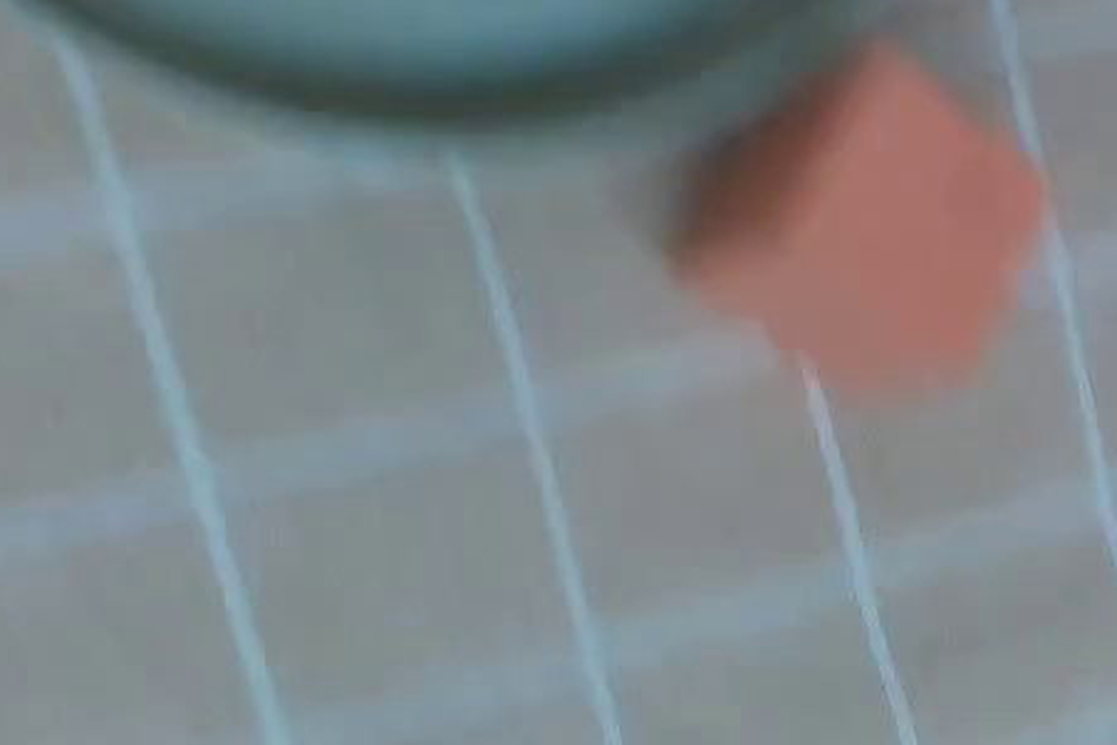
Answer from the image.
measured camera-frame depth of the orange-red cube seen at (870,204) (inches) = 12.1
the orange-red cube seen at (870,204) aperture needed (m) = 0.045
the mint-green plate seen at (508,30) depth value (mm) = 318
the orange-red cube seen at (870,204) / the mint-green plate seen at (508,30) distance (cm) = 5.8
